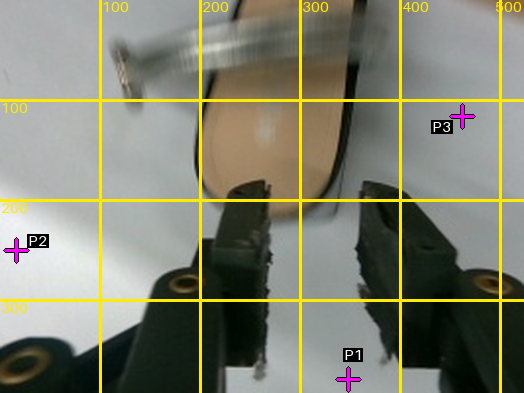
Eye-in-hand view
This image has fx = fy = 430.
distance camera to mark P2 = 21.5cm
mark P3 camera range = 18.5cm
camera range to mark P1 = 18.3cm
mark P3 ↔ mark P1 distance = 12.5cm
